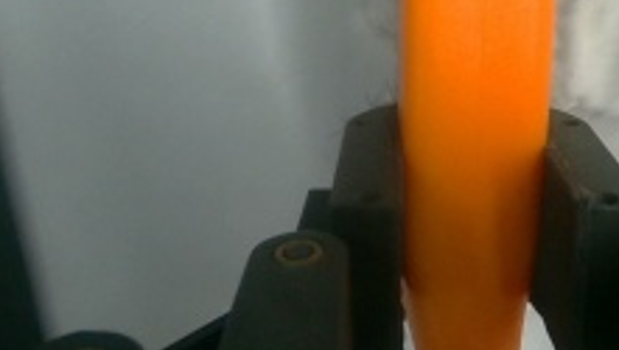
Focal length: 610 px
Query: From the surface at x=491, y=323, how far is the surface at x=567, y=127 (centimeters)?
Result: 3.3
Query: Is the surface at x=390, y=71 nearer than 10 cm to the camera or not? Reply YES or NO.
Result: NO
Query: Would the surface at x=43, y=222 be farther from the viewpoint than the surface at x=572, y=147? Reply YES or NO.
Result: YES
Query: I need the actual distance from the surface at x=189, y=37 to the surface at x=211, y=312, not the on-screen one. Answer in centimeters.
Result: 7.1
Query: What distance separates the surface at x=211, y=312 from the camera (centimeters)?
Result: 16.8
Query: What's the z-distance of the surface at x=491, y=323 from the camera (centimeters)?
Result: 9.3
